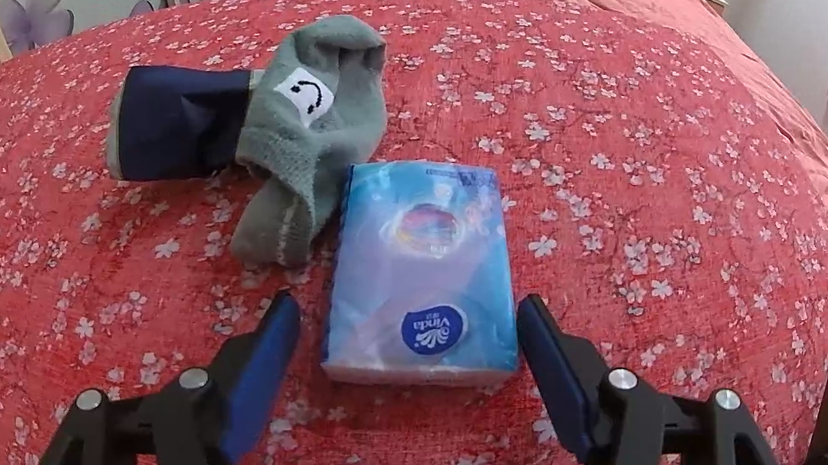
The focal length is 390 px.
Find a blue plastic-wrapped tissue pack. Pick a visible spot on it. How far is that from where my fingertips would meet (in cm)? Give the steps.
Where the fingertips would meet: pixel (412, 311), depth ≈ 13.1 cm
Blue plastic-wrapped tissue pack: pixel (420, 263), depth ≈ 11.3 cm
Ahead = object depth - fingertip depth = 11.3 - 13.1 = -1.8 cm
Right of the fingertips ≈ 0.3 cm
Down from the fingertips ≈ -1.9 cm
Total distance = √(ahead² + right² + down²) = √((-1.8)² + 0.3² + (-1.9)²) = 2.6 cm
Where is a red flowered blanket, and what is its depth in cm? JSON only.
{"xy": [636, 187], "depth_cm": 16.5}
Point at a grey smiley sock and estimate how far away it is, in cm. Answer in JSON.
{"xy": [312, 111], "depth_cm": 13.2}
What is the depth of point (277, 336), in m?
0.095
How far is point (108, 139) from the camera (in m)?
0.124
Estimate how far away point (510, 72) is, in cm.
21.5
